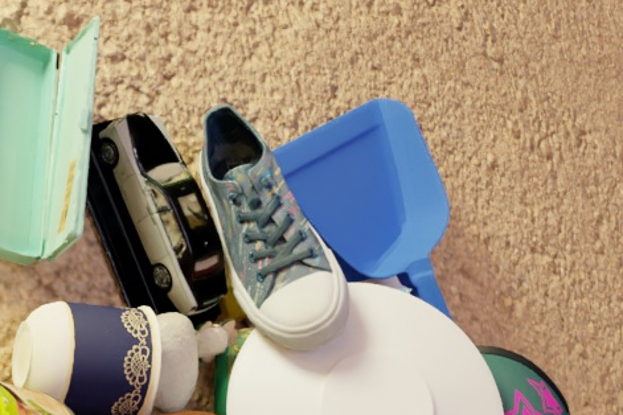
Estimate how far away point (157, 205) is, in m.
0.952
